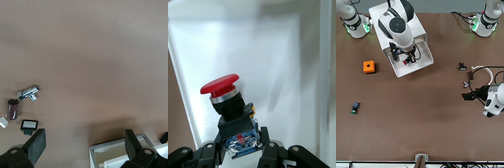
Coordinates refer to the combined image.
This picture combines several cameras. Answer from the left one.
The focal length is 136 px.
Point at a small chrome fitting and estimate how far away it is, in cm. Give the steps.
Position in the image: (29, 93)
Endpoints: (19, 99), (38, 91)
Apparent size = √((38 - 19)² + (99 - 91)²) = 21 px
Physical size ≈ 5.6 cm
Distance from the camera = focal length × physical size / apparent size = 136 × 5.6 / 21 = 36.3 cm
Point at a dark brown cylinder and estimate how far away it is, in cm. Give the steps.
Position in the image: (13, 109)
Endpoints: (12, 120), (13, 98)
Apparent size = √((13 - 12)² + (120 - 98)²) = 22 px
Physical size ≈ 6.8 cm
Distance from the camera = focal length × physical size / apparent size = 136 × 6.8 / 22 = 42.0 cm
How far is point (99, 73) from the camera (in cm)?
42.7
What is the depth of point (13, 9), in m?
0.292
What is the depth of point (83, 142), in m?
0.589
